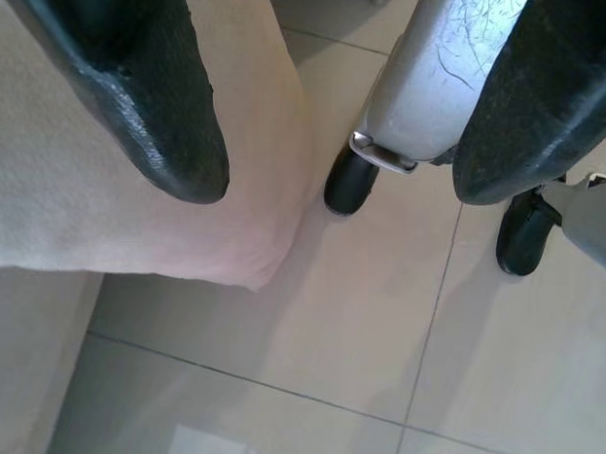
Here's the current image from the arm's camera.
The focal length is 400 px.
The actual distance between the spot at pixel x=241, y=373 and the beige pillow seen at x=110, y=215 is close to 51.3 cm.
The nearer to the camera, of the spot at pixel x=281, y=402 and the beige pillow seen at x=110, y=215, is the beige pillow seen at x=110, y=215.
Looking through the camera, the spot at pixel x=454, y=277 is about 63.2 cm away.
